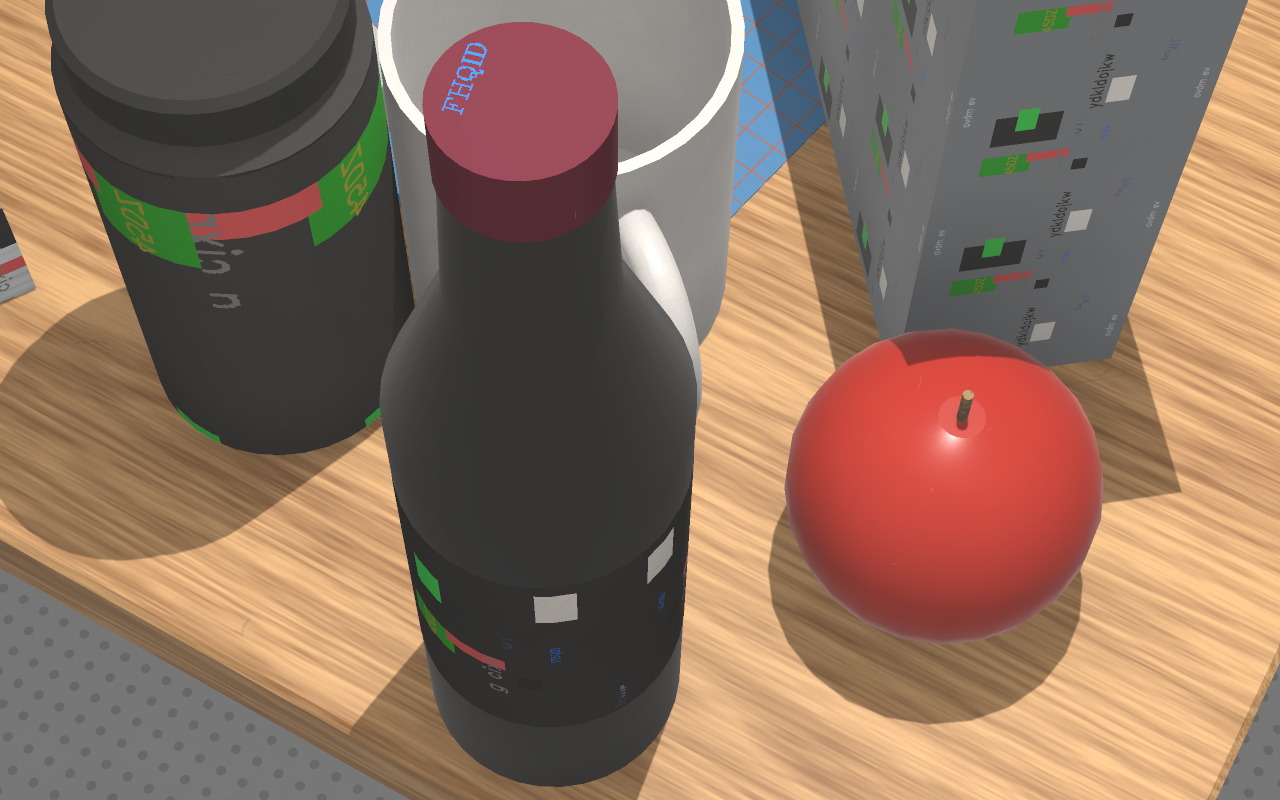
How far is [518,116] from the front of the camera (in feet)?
1.141

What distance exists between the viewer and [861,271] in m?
0.607

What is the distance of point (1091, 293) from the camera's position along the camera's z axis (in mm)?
561

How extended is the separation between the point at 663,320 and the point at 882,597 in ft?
0.406

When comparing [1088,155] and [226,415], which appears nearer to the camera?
[1088,155]

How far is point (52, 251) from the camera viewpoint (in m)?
0.608

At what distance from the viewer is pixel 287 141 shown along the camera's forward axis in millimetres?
466

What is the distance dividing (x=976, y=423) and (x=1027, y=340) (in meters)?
0.076

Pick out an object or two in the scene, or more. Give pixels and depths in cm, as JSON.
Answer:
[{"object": "bottle", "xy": [540, 424], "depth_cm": 39.8}]

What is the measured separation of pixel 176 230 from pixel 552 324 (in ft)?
0.445

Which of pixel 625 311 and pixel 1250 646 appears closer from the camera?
pixel 625 311

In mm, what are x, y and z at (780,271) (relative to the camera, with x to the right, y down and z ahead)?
(37, -34, 607)

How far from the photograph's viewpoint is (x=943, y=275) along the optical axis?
1.778 feet

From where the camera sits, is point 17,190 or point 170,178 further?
point 17,190

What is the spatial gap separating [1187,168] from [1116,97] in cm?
14.4

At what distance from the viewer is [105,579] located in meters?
0.562

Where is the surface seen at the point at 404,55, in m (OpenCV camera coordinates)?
(-0.056, -0.081, 0.538)

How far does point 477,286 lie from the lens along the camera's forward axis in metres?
0.373
